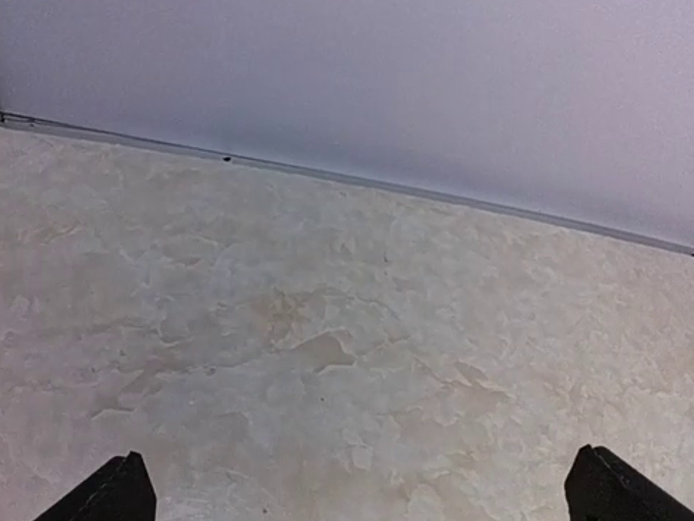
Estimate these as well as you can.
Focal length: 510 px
1. Of point column 302, row 54 and point column 153, row 315, which one is farther from the camera?
(a) point column 302, row 54 (b) point column 153, row 315
(a)
2. Now determine: point column 670, row 478 or point column 567, row 224, which is farther from the camera?
(a) point column 567, row 224 (b) point column 670, row 478
(a)
3. Is point column 237, row 393 less than 10 centimeters from the camera?
(a) Yes (b) No
(b)
4. Can you estimate how far point column 302, row 54 is from point column 440, row 57?
(a) 26.3 centimeters (b) 54.4 centimeters (c) 12.7 centimeters
(c)
5. Find the distance between point column 440, row 57 and the camera.
(a) 94.7 centimeters (b) 20.4 centimeters (c) 44.0 centimeters
(c)
6. What is the depth value of point column 479, row 5?
(a) 22.7 centimeters (b) 71.0 centimeters (c) 40.2 centimeters (d) 12.9 centimeters
(c)
